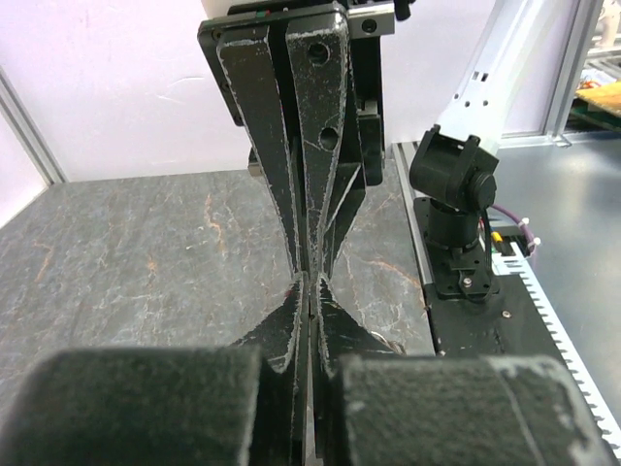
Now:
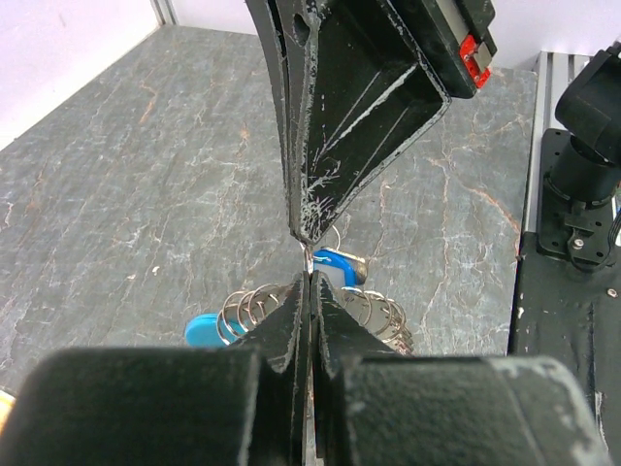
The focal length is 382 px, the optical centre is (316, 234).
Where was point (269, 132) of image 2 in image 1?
[176, 258]
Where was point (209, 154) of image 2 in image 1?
[117, 293]
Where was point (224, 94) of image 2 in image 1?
[125, 234]
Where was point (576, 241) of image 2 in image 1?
[465, 280]
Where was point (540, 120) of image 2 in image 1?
[408, 193]
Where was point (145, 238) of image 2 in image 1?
hidden
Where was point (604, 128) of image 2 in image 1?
[447, 187]
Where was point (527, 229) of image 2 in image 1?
[425, 282]
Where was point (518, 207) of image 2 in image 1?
[412, 266]
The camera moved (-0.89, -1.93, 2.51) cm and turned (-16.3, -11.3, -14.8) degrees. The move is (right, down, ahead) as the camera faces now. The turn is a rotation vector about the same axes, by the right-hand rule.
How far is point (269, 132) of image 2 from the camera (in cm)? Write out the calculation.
Same point in image 1: (176, 258)
Lens distortion: small
Without the rotation = (176, 258) rotated by (16.3, 11.3, 14.8) degrees = (266, 123)
Shift in y = 123 - 132 = -9 px, too small to triangulate
Depth ≈ 52.9 cm
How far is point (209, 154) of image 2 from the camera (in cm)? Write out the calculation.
Same point in image 1: (117, 293)
Lens distortion: small
Without the rotation = (117, 293) rotated by (16.3, 11.3, 14.8) degrees = (208, 144)
Shift in y = 144 - 154 = -10 px
Pixels from centre = 144 - 234 = -90 px
Depth = (focal length × move down - pixels from centre × move ahead) / shift = (382 × (-1.93) - (-90) × 2.51) / (-10) = (-737.26 - (-225.9)) / (-10) = -511.36 / (-10) = 51.1 cm
